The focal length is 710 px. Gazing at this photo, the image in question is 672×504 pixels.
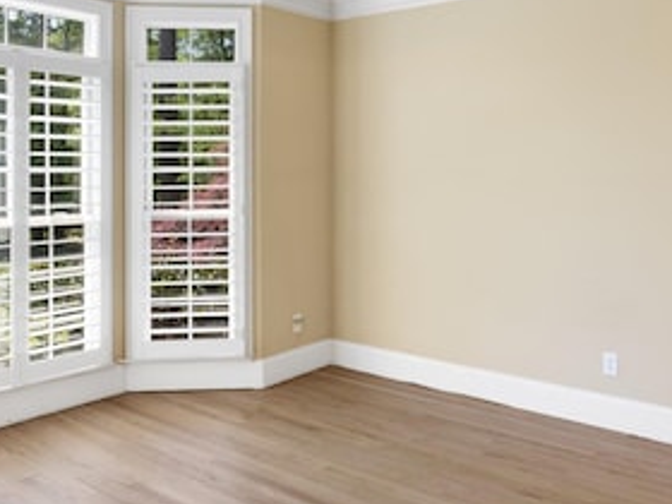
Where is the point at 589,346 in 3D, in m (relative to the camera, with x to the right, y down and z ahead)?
(1.44, 0.52, 4.14)

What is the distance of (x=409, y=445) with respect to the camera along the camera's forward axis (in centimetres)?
389

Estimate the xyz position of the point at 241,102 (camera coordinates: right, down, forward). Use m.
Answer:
(-0.62, -0.99, 4.52)

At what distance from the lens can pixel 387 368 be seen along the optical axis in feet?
16.6

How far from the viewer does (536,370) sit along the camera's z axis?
14.3ft

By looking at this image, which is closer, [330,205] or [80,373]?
[80,373]

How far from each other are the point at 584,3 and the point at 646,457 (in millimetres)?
2456

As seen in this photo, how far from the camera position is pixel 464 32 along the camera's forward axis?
444cm

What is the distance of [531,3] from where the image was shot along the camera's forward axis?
13.5 feet

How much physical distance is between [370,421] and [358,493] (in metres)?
0.90

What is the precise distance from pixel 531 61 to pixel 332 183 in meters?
1.73

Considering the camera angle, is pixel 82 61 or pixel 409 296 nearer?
pixel 82 61

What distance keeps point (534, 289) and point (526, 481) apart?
1239 mm

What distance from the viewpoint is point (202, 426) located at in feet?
13.6

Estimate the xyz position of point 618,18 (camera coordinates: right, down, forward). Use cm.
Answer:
(157, -131, 381)

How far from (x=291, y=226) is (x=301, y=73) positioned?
1.09 m

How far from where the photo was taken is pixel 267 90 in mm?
4655

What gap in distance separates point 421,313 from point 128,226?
2017 millimetres

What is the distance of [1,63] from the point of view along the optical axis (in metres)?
3.78

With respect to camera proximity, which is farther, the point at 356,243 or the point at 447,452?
the point at 356,243

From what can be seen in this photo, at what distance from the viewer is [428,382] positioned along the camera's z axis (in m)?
4.86
